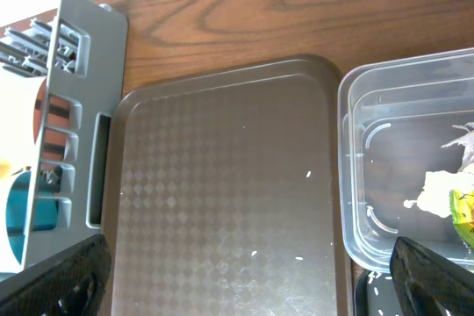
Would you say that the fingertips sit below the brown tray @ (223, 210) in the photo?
yes
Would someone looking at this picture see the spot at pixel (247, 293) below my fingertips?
yes
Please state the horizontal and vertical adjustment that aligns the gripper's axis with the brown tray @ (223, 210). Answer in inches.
left 1.1in, down 4.6in
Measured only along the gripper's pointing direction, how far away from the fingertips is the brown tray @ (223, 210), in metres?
0.194m
